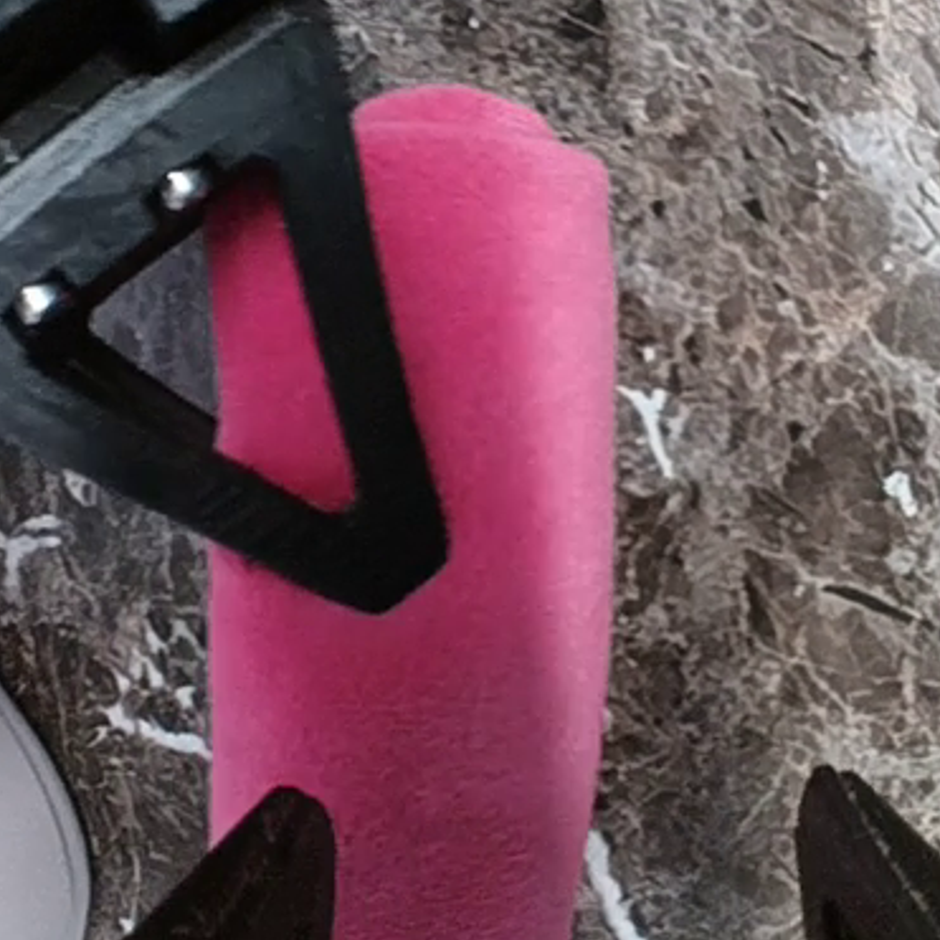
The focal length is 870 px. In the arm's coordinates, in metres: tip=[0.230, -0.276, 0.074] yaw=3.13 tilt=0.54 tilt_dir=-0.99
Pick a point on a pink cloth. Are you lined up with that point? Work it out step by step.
Pink cloth: pixel (442, 723)
Spot straight below the gripper: (675, 666)
Error right in the image ≈ -0.024 m
Error up in the image ≈ 0.005 m, after correcting for the viewing angle (in raw pixels, the point is below the landing spot)
Image right, in the arm's axes = (cos(yaw), sin(yaw)) = (cos(3.13), sin(3.13)) = (-1.000, 0.012)
Image up, in the arm's axes = (-sin(yaw), cos(yaw)) = (-0.012, -1.000)
Move = error right × image right + error up × image up = -0.024 × (-1.000, 0.012) + 0.005 × (-0.012, -1.000) = (0.024, -0.005) m
Target = tip + move = (0.230, -0.276) + (0.024, -0.005) = (0.254, -0.281) m
Distance to move = √(0.024² + (-0.005)²) = 0.025 m
Lined up (within 0.02 m)? 0.025 ≥ 0.02, so no
